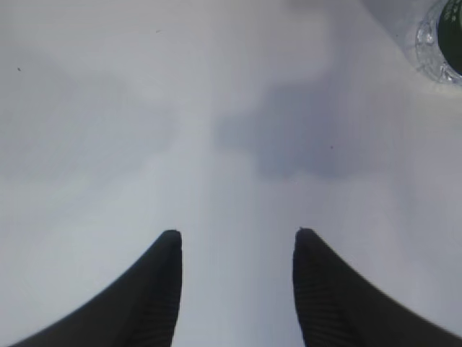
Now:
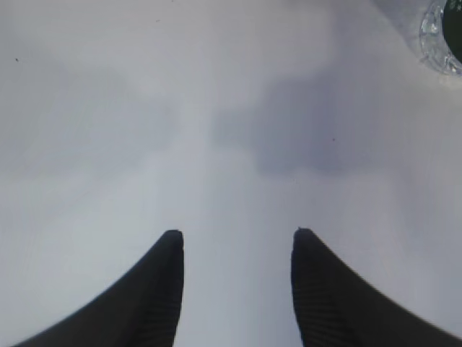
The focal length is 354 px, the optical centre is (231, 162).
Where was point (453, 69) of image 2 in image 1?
[449, 78]
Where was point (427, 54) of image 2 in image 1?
[423, 63]
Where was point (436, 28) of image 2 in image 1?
[431, 38]
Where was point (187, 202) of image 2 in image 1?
[186, 209]
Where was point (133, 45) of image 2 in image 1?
[134, 54]
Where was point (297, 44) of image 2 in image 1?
[295, 53]
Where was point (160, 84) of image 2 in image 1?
[160, 92]
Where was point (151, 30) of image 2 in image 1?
[152, 40]
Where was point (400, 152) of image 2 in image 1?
[397, 159]
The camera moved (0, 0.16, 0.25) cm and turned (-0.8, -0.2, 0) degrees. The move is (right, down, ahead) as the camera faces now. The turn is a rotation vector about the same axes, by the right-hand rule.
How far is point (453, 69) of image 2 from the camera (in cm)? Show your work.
Same point in image 1: (449, 78)
Lens distortion: small
Without the rotation = (449, 78) rotated by (0.8, 0.2, 0) degrees = (451, 73)
Disparity in y = 73 − 69 = 4 px, too small to triangulate
Depth by eye ≈ 23.2 cm
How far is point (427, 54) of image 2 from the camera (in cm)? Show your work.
Same point in image 1: (423, 63)
Lens distortion: small
Without the rotation = (423, 63) rotated by (0.8, 0.2, 0) degrees = (425, 57)
Disparity in y = 57 − 54 = 3 px, too small to triangulate
Depth by eye ≈ 23.9 cm
